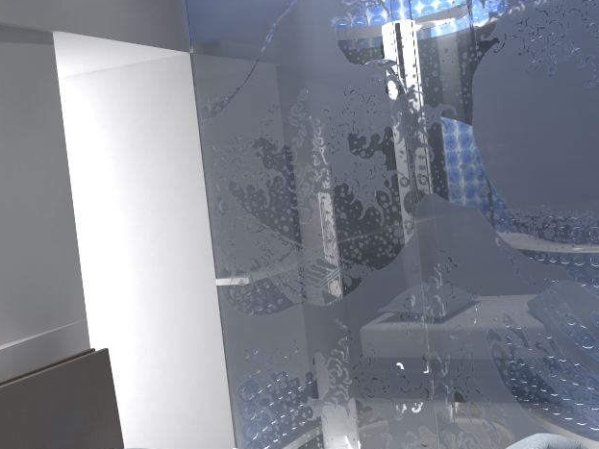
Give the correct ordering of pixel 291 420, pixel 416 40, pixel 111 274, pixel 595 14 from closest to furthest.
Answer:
1. pixel 595 14
2. pixel 416 40
3. pixel 291 420
4. pixel 111 274

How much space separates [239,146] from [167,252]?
682mm

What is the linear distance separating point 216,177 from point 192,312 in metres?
0.69

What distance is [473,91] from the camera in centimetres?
347

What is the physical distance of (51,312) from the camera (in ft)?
10.2

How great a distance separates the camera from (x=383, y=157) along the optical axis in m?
3.69

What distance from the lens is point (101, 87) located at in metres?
4.33

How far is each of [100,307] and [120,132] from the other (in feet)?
3.03

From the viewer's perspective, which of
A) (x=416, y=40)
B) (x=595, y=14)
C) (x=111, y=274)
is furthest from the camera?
(x=111, y=274)

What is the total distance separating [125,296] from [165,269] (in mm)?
296

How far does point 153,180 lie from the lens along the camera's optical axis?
167 inches

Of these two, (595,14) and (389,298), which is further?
(389,298)

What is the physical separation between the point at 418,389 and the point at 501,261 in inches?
27.2

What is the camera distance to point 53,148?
3.18m

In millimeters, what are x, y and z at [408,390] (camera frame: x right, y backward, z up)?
(475, -3756, -727)

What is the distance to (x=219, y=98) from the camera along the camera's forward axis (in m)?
4.01

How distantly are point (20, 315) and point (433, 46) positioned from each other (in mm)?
1936

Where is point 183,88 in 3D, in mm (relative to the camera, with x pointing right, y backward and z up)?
(-564, -4117, 658)

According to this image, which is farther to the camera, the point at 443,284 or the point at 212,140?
the point at 212,140

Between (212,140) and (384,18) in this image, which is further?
(212,140)

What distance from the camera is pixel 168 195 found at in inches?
166

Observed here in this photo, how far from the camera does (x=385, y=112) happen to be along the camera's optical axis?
12.0ft

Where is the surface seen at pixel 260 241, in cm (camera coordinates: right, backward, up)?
(-18, -399, -8)
